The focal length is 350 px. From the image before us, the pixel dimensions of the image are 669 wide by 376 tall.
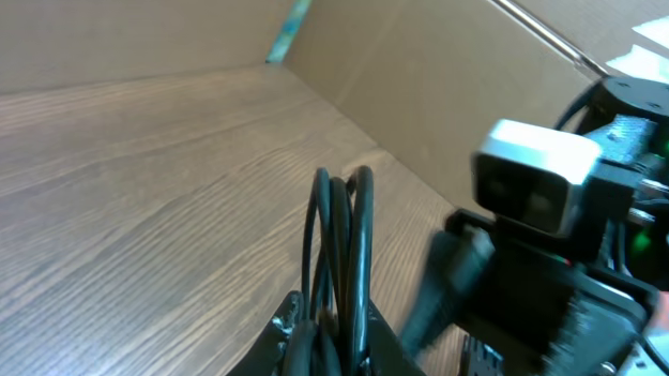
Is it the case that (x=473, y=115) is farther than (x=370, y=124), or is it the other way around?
(x=370, y=124)

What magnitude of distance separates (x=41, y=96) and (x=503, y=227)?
611 mm

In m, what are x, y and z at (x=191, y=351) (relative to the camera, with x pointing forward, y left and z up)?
(0.366, 0.152, -0.173)

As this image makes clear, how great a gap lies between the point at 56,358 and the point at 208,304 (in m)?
0.143

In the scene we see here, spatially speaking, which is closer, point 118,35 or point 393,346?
point 393,346

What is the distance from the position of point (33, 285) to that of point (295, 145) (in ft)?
1.646

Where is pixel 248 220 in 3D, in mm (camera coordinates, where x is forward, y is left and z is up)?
(535, 131, -49)

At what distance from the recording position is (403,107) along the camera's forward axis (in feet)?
2.984

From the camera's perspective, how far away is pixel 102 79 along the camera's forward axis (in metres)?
0.569

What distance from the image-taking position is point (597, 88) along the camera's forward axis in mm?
199

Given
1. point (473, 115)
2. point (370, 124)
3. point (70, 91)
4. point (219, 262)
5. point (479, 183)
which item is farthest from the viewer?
point (370, 124)

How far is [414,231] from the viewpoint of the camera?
75.8 cm

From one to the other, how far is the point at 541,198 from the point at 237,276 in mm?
394

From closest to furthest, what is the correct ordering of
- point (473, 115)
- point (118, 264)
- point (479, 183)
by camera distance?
point (479, 183)
point (118, 264)
point (473, 115)

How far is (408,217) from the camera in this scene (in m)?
0.785

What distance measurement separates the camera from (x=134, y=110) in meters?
0.568

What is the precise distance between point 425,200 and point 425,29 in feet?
1.357

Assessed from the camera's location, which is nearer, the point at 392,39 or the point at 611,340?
the point at 611,340

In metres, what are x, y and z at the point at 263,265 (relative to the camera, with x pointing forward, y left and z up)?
(0.492, 0.100, -0.109)

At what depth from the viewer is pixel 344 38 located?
911mm

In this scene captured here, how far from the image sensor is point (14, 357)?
0.963 ft

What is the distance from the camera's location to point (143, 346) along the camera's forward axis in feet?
1.137

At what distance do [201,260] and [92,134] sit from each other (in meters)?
0.247
